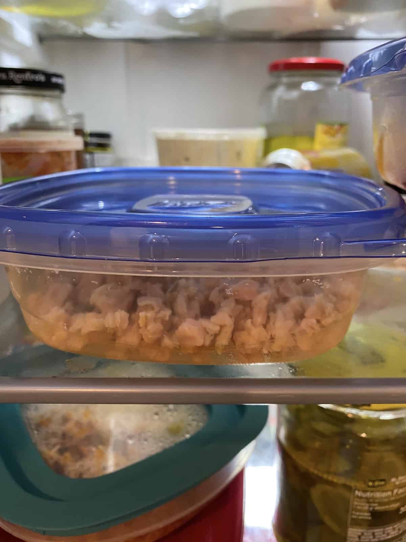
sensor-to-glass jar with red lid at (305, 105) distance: 734 mm
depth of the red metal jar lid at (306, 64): 671 mm
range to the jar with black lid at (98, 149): 737 mm
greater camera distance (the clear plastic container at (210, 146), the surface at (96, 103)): The surface at (96, 103)
